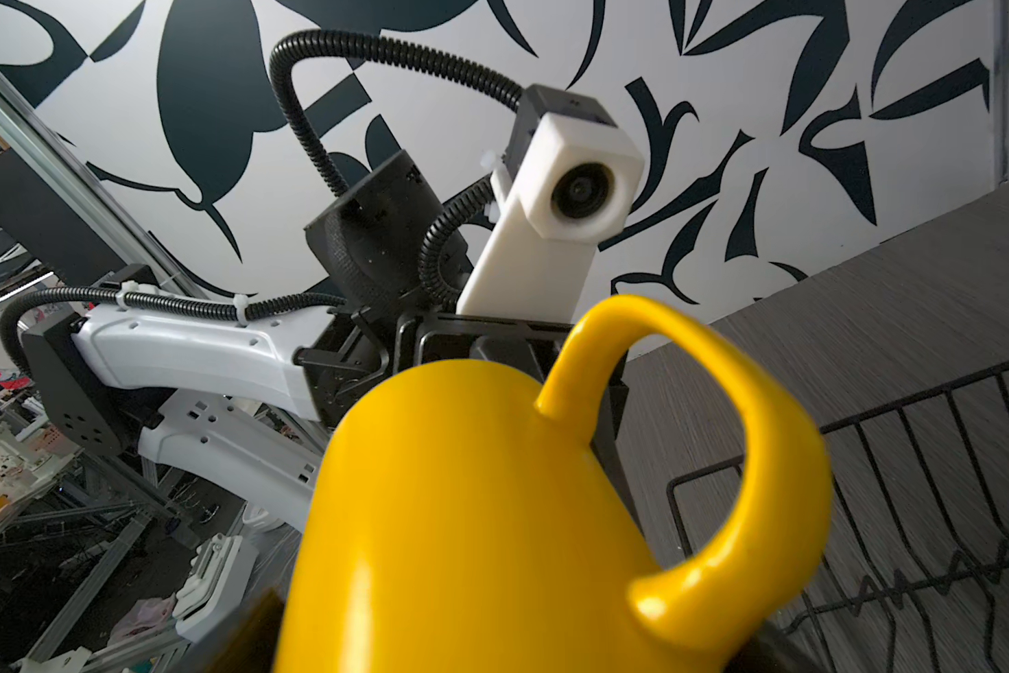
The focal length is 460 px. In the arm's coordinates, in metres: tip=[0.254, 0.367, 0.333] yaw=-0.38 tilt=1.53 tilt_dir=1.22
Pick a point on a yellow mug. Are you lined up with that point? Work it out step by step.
Yellow mug: pixel (490, 621)
Spot straight below the gripper: (489, 607)
Error right in the image ≈ 0.013 m
Error up in the image ≈ -0.020 m
Image right, in the arm's axes = (cos(yaw), sin(yaw)) = (cos(-0.38), sin(-0.38)) = (0.929, -0.371)
Image up, in the arm's axes = (-sin(yaw), cos(yaw)) = (0.371, 0.929)
Move = error right * image right + error up * image up = 0.013 * (0.929, -0.371) + (-0.020) * (0.371, 0.929) = (0.005, -0.023) m
Goal = tip + move = (0.254, 0.367) + (0.005, -0.023) = (0.259, 0.344) m
Distance to move = sqrt(0.005^2 + (-0.023)^2) = 0.024 m
Lined up (within 0.02 m)? 0.024 >= 0.02, so no
